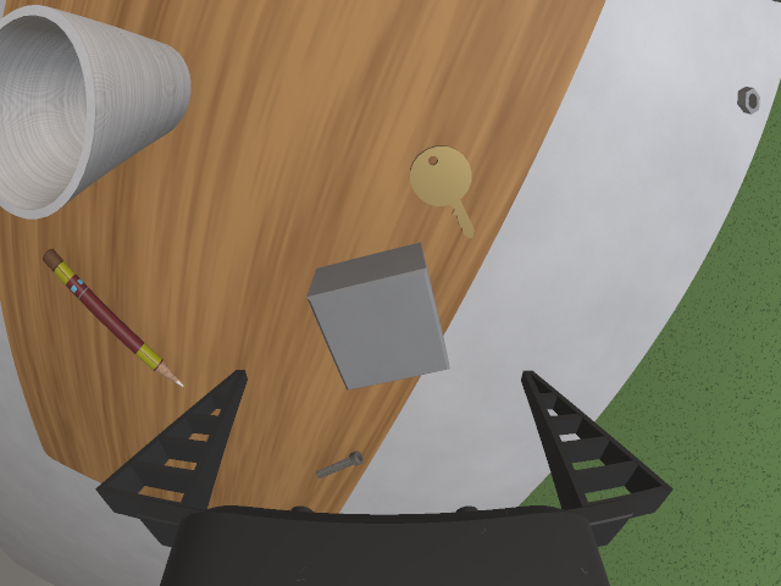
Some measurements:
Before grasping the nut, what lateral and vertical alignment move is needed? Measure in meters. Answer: right by 0.20 m / up by 0.12 m
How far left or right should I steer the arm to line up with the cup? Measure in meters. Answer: left by 0.13 m
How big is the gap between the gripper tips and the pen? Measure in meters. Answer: 0.17 m
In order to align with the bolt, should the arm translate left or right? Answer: left
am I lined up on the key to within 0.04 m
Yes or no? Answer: no
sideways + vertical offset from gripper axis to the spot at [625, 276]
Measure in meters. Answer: right by 0.13 m / up by 0.01 m
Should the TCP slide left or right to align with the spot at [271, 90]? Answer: left
